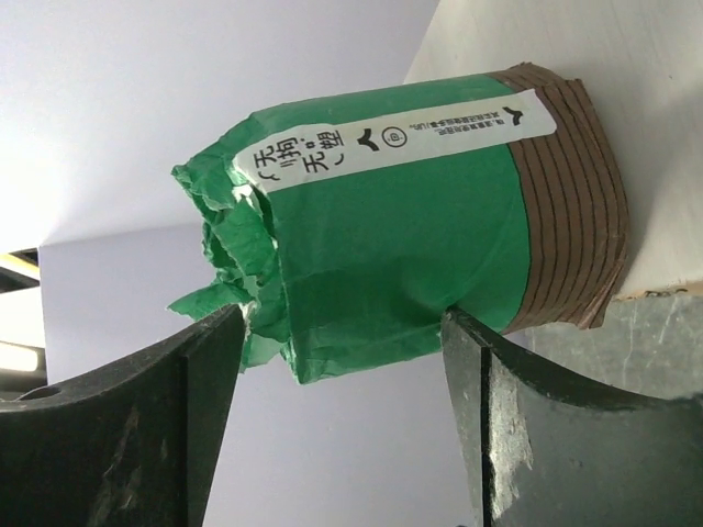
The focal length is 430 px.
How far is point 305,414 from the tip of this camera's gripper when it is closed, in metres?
0.684

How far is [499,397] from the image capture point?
9.1 cm

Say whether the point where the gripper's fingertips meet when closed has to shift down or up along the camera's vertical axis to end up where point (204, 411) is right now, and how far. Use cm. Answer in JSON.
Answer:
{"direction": "down", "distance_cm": 1.9}

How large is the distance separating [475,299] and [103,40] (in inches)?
16.87

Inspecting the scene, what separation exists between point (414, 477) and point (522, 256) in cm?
75.8

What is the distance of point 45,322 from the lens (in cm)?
73.1

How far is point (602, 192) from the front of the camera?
14.7cm

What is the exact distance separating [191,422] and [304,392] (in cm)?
72.1

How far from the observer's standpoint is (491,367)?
0.097m

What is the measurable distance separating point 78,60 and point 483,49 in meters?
0.387

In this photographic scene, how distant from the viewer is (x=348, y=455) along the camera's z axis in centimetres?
77.4

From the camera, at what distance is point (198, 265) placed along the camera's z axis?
790 mm

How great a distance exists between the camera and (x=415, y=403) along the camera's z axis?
81.2 cm

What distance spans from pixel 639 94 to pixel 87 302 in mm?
841

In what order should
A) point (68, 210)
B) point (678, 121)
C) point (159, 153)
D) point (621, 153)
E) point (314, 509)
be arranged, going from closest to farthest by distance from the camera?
point (678, 121) → point (621, 153) → point (159, 153) → point (68, 210) → point (314, 509)

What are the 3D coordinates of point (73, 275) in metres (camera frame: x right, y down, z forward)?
(-0.505, 0.026, 0.754)

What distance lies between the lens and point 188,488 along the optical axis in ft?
0.302

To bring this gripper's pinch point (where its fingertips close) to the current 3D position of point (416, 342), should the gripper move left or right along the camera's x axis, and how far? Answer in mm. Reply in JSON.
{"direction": "right", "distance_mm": 22}

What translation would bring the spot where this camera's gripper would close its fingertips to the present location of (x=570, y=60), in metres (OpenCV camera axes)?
(0.087, -0.096, 0.021)

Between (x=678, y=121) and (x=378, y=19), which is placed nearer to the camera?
(x=678, y=121)

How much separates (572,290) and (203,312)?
0.134 metres

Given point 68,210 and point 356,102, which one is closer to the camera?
point 356,102

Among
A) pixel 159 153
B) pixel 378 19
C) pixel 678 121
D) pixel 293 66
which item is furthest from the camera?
pixel 159 153

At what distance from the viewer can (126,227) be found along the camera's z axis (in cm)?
78.0

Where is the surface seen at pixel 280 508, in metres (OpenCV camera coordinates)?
(-0.136, 0.428, 0.738)

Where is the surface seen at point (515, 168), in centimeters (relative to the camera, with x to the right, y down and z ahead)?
(5.1, -3.0, 14.1)
